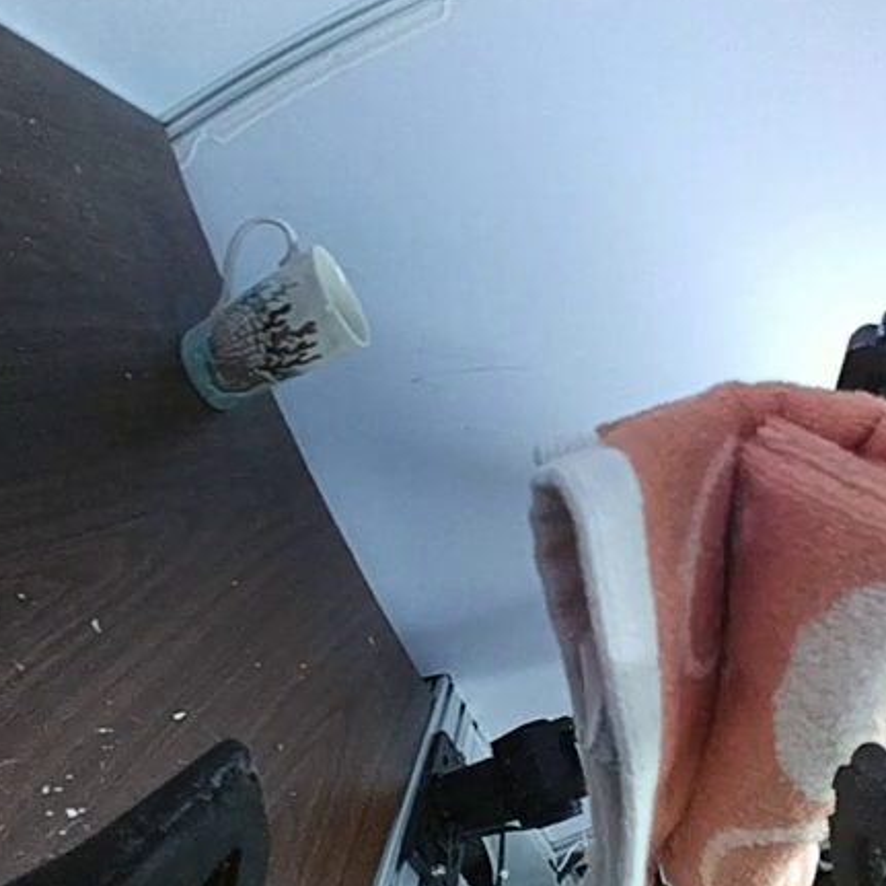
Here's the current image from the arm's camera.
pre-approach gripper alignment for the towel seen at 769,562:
Right by 0.038 metres, up by 0.019 metres
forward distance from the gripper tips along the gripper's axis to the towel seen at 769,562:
0.033 metres
